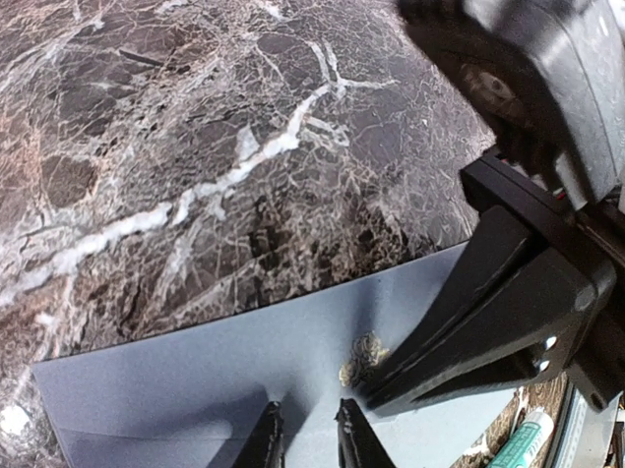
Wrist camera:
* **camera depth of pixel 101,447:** 6.7 cm.
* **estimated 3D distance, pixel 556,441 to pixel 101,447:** 36.4 cm.
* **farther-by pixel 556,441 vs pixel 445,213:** 6.0 cm.
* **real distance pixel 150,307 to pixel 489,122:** 9.8 cm.
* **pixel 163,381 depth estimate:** 8.1 cm.
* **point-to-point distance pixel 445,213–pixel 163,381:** 14.7 cm.
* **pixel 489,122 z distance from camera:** 6.7 cm.
